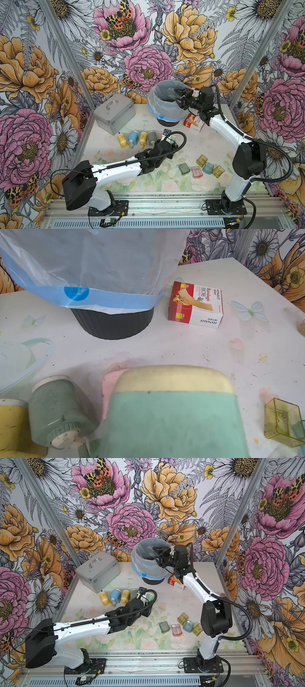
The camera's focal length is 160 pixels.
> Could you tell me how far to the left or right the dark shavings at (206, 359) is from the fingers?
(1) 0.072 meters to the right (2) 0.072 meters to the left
(1)
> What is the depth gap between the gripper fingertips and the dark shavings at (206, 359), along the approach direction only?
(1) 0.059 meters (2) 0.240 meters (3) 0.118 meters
(2)
